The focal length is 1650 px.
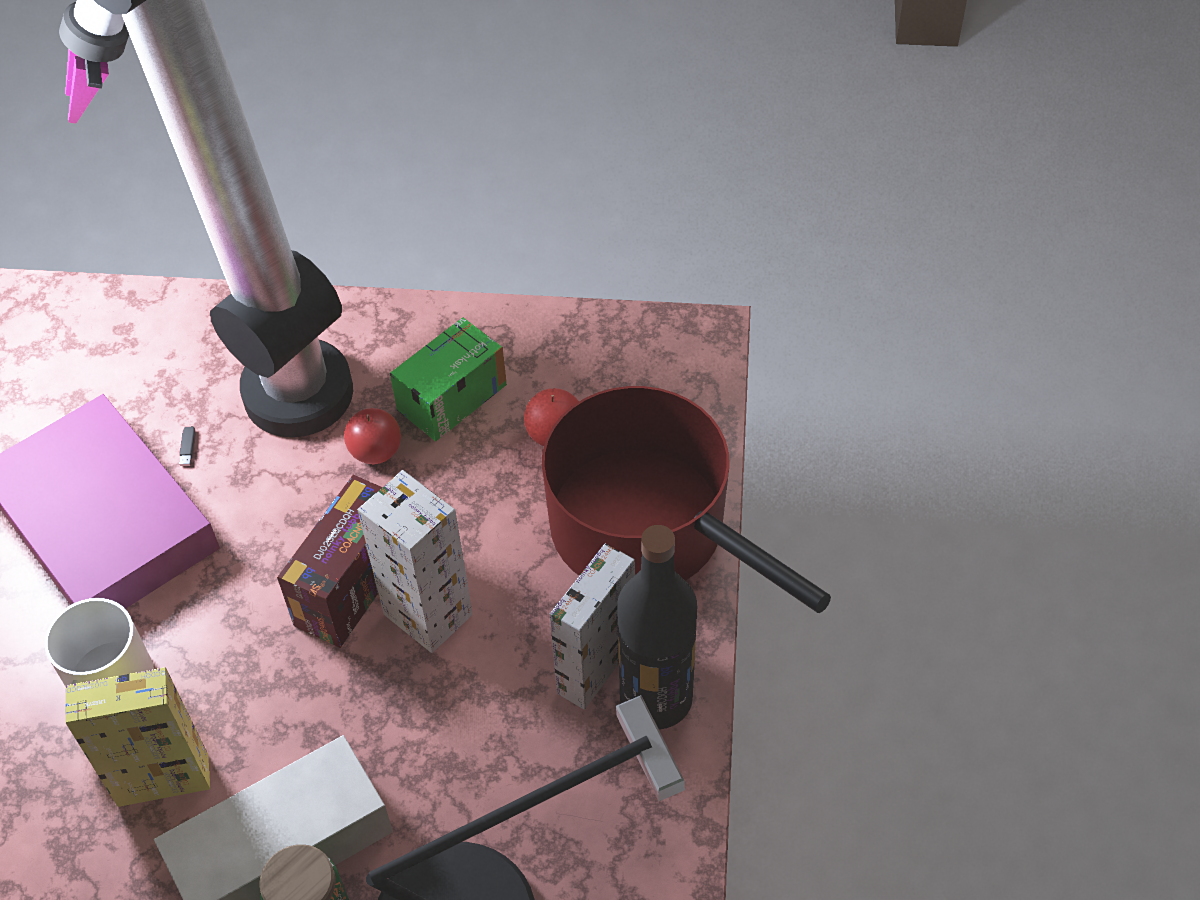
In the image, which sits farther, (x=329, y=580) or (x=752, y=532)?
(x=752, y=532)

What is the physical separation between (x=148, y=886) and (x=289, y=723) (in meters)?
0.211

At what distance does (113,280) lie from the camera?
207.6 cm

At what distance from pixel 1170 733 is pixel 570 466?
1112mm

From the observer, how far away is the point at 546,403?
186.6 centimetres

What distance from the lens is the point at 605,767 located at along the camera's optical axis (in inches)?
56.43

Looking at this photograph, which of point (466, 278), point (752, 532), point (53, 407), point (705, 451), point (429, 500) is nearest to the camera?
point (429, 500)

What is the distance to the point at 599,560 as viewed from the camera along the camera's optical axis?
1620 millimetres

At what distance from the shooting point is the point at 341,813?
1.577 meters

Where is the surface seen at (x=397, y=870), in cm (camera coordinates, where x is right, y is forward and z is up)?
(-17.4, 141.7, -36.2)

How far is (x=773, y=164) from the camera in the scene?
3141mm

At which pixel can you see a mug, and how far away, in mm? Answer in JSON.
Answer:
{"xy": [95, 642], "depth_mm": 1753}

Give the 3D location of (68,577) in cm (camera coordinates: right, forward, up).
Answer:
(-56.7, 175.6, -13.6)

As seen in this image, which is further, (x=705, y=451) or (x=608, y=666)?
(x=705, y=451)

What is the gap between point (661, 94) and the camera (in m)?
3.263

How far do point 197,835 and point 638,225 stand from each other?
68.56 inches

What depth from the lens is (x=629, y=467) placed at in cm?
188.3

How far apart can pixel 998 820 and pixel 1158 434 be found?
0.771m
